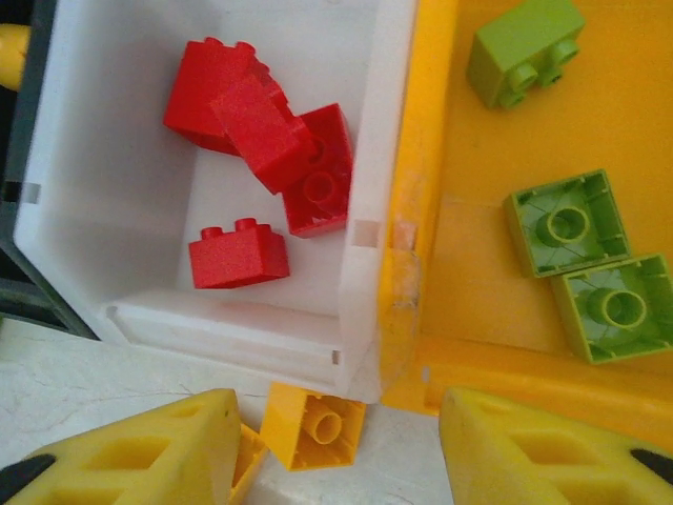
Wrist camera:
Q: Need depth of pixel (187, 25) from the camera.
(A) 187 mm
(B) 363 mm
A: (A) 187 mm
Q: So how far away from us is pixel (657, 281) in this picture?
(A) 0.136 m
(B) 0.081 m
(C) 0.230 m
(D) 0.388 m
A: (A) 0.136 m
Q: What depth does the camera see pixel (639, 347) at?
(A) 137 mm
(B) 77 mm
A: (A) 137 mm
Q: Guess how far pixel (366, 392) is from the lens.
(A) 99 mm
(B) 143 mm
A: (B) 143 mm
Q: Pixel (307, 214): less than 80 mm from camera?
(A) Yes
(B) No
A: (B) No
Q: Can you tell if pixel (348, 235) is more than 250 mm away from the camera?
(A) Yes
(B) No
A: (B) No
